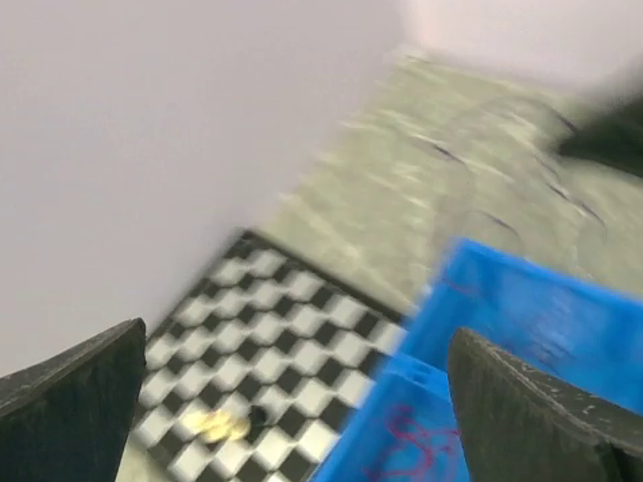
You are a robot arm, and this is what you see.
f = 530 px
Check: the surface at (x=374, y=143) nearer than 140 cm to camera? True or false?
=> True
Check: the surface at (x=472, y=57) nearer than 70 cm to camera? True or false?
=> False
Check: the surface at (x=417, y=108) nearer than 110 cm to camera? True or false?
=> True
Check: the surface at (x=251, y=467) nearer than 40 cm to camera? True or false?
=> False
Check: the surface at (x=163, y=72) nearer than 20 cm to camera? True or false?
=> False
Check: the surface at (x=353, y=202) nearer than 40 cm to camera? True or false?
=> False
